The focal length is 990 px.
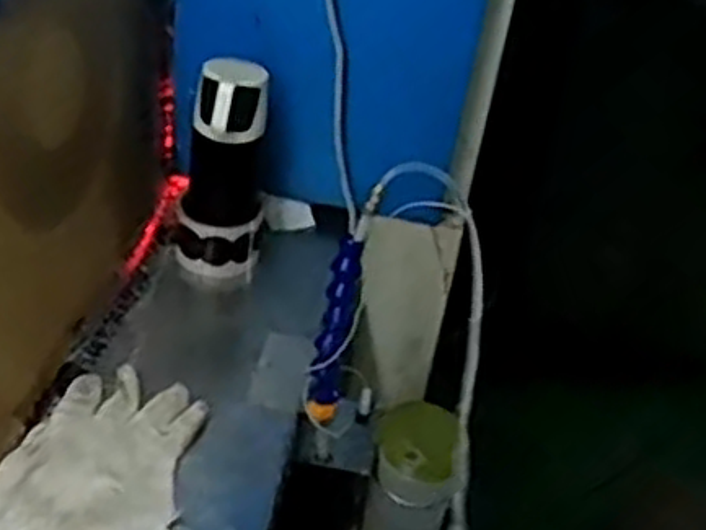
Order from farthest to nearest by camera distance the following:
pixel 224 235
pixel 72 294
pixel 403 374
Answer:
pixel 403 374, pixel 224 235, pixel 72 294

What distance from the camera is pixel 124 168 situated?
2.938 ft

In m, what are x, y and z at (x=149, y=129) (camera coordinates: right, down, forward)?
(-0.195, -0.129, 0.940)

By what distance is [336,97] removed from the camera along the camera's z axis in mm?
925

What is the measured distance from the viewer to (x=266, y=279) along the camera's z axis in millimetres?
1000

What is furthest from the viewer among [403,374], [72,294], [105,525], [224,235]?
[403,374]

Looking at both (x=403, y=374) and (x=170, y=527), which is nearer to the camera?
(x=170, y=527)

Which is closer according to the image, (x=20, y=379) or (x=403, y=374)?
(x=20, y=379)

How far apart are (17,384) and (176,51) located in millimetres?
360

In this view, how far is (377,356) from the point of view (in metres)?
1.092

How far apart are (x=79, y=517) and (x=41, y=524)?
0.025 m

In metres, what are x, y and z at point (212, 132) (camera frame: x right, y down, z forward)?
(-0.118, -0.112, 0.832)

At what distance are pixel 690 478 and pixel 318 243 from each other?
2.974 feet

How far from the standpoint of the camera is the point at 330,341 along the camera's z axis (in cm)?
77.9

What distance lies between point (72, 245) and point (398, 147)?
0.332 metres

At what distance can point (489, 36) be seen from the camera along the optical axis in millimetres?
942

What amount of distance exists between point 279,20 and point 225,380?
329mm

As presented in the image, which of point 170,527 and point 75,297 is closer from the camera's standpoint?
point 170,527

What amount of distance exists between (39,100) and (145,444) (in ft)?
0.877

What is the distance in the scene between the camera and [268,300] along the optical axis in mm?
983

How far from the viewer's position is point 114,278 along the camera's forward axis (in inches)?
34.94

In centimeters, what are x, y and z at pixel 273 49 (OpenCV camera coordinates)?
(-7.4, -20.0, 91.3)

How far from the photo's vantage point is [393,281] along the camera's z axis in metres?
1.033
